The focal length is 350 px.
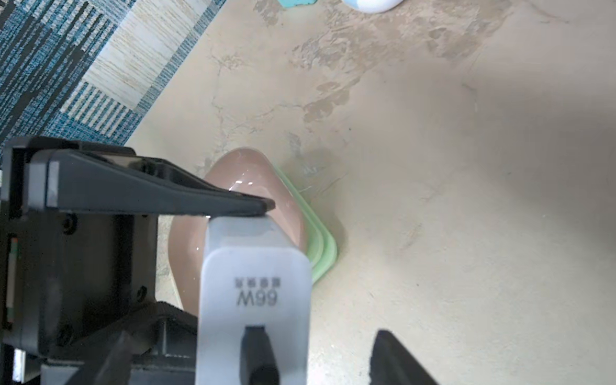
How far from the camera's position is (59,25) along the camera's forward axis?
0.495 m

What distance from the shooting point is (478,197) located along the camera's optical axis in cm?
30.7

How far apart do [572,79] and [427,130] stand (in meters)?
0.105

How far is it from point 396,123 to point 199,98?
0.320 meters

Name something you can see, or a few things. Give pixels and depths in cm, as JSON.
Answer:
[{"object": "white adapter", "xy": [254, 280], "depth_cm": 8.9}]

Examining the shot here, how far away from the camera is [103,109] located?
611mm

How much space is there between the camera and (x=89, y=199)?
0.391ft

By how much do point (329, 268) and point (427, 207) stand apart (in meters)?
0.101

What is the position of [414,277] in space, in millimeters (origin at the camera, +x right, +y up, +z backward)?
(83, -62, -311)

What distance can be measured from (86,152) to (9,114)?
0.582 m

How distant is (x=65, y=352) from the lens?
5.00 inches

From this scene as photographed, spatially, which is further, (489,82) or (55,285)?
(489,82)

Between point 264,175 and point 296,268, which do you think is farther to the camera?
point 264,175

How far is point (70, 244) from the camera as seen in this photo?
0.130 metres

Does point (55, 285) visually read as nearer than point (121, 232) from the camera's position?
Yes

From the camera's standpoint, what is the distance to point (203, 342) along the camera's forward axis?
0.289 feet

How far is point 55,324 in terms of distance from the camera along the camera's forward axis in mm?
127

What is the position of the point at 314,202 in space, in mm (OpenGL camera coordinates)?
(4, -8, -376)
